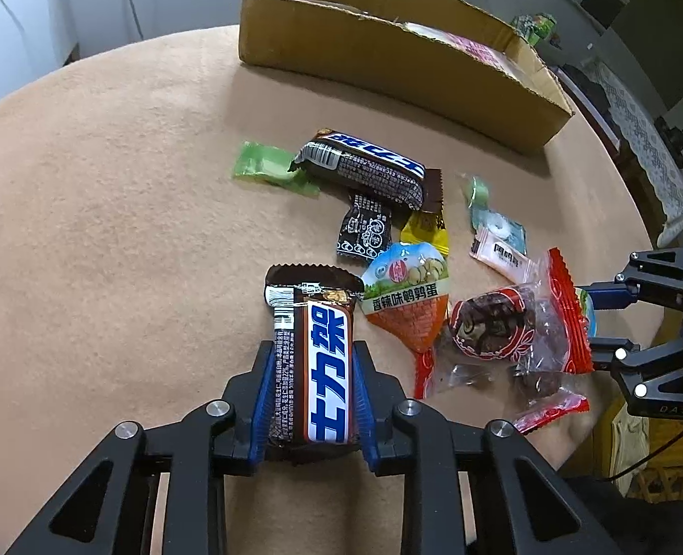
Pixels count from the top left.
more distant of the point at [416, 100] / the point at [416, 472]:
the point at [416, 100]
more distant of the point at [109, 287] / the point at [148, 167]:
the point at [148, 167]
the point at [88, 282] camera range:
4.2 inches
